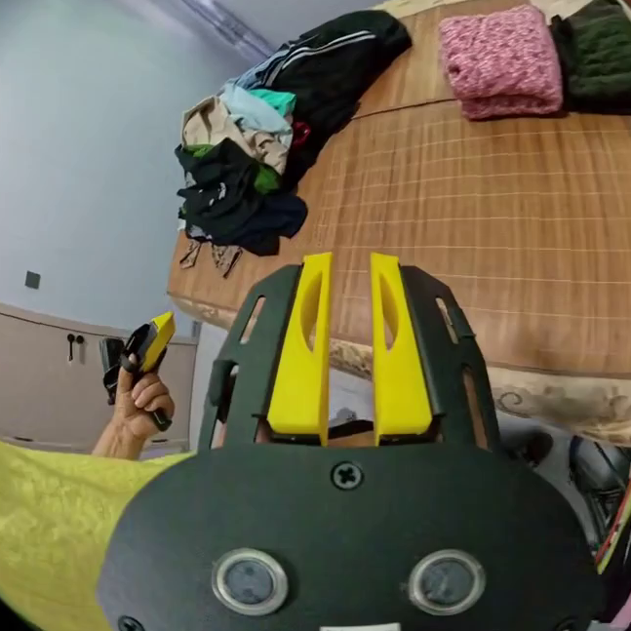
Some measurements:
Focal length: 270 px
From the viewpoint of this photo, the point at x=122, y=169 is 194.6 cm away.
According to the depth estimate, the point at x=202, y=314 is 160.6 cm from the camera.
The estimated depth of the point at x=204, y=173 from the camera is 110.6 cm.
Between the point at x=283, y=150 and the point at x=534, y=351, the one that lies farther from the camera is the point at x=283, y=150.
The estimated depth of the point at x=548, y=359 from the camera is 50.3 cm.
